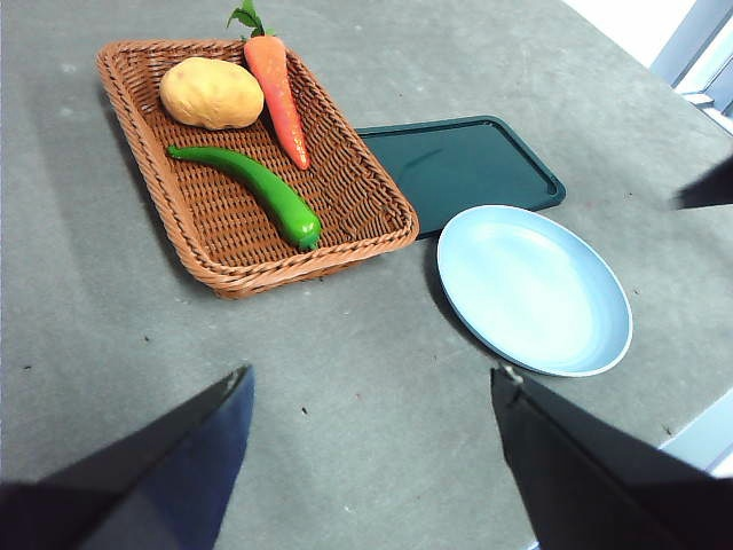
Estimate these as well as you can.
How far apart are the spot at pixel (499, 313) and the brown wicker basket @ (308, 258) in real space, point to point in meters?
0.20 meters.
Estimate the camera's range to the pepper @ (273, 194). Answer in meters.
0.44 meters.
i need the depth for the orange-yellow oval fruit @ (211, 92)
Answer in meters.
0.47 meters.
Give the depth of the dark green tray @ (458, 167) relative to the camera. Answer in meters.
0.61 meters.
